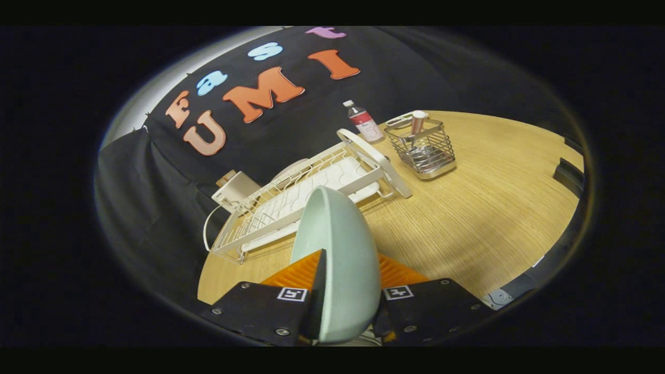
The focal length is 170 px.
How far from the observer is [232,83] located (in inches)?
22.14

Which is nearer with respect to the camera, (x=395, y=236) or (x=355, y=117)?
(x=395, y=236)

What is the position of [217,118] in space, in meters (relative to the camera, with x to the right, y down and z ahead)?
(-0.580, -0.401, 0.654)

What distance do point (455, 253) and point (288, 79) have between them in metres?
0.855

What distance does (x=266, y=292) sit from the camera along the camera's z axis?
0.065m

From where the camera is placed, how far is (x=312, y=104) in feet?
2.251

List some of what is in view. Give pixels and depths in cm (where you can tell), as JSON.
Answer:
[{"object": "white dish rack", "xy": [301, 199]}, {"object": "bottle", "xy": [362, 121], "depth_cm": 50.6}, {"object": "pale green plate", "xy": [338, 259]}, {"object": "light wooden table", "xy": [469, 217], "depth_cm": 16.1}, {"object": "wire basket", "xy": [424, 147]}]

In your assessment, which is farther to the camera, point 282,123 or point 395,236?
point 282,123

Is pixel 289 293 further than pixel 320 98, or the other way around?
pixel 320 98

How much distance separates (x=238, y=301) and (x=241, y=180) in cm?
69.4

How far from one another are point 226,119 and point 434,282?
94.5cm

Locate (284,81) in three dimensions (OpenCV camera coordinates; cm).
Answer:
(-21.4, -54.3, 60.6)

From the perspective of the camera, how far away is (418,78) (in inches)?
24.10

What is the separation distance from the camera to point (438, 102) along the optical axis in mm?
681

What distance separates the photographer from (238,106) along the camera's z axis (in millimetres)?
642

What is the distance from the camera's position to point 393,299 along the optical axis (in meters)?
0.059

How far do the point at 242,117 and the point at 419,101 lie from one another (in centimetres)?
87.7

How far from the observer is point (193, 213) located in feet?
2.600
